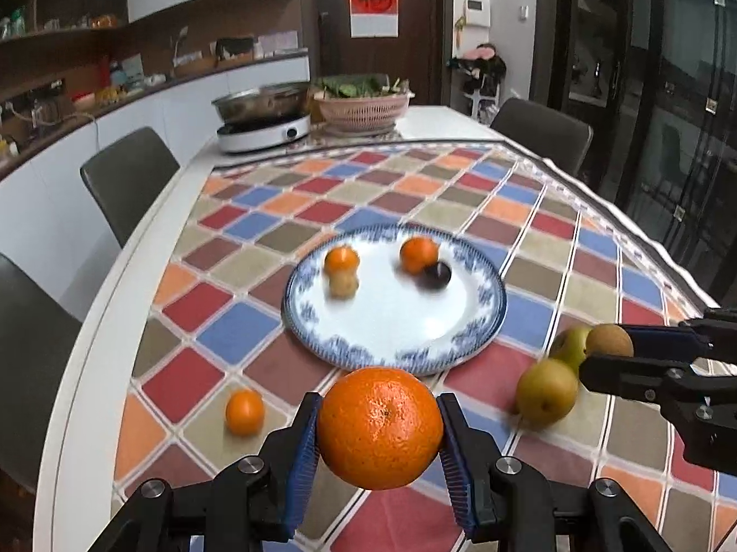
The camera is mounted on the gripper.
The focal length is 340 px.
The large round orange measures four centimetres across.
Measured in 3D, the distance from the large round orange near column 380, row 427 to the white cooker near column 264, row 131 is seventy-nine centimetres.
